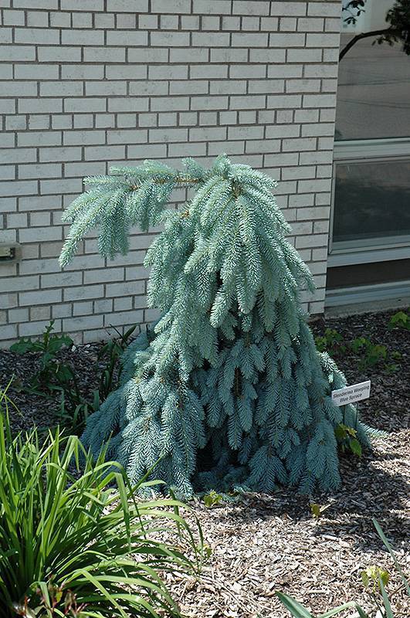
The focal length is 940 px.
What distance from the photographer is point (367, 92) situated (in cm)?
776

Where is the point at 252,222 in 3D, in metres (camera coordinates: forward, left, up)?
(4.10, -0.20, 0.38)

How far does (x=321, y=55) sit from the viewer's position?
6965mm

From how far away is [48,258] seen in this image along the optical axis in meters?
6.32

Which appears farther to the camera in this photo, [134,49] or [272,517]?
[134,49]

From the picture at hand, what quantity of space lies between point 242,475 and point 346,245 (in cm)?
384

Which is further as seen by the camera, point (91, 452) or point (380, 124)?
point (380, 124)

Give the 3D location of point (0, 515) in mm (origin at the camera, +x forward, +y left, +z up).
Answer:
(3225, 700, -706)

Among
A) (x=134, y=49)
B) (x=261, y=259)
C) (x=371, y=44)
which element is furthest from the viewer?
(x=371, y=44)

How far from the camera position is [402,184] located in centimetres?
816

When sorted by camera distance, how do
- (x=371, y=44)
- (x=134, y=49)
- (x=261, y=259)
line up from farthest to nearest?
(x=371, y=44) > (x=134, y=49) > (x=261, y=259)

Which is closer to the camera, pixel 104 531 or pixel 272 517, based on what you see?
pixel 104 531

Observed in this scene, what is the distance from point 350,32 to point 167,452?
15.1 feet

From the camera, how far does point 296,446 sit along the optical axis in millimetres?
4531

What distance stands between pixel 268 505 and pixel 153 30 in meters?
3.43

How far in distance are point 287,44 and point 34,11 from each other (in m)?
1.91

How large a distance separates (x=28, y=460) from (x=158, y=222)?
1.41 metres

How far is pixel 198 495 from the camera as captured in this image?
4.33 m

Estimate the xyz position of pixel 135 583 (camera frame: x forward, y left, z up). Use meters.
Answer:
(2.92, 0.22, -0.85)

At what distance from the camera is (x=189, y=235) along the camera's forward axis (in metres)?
4.32

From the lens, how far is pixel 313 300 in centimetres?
745

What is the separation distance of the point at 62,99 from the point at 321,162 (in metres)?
2.12

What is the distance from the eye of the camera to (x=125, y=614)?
2961 millimetres
